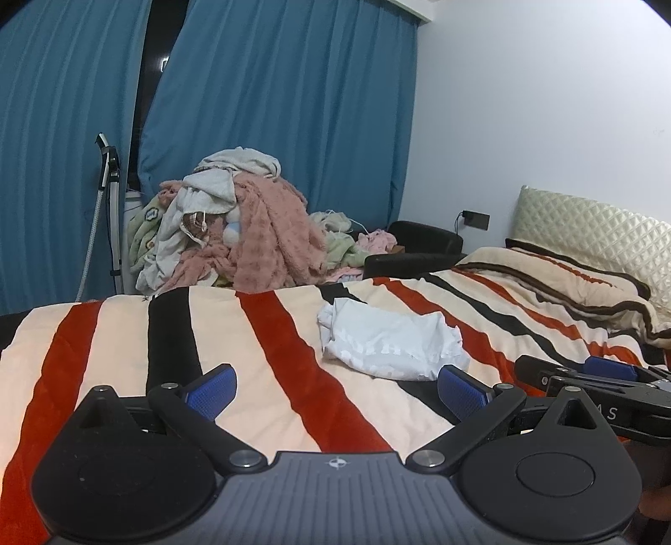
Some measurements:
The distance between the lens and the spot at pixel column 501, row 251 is 114.6 centimeters.
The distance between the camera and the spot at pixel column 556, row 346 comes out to 65.5 centimeters.
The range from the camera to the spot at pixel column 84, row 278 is 106.9 centimeters.
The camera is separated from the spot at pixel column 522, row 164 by 132.7 centimeters.
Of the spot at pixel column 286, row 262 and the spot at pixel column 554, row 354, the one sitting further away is the spot at pixel column 286, row 262.
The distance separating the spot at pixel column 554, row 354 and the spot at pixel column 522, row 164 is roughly 116.8 centimeters.
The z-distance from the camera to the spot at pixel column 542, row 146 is 120.4 centimeters.
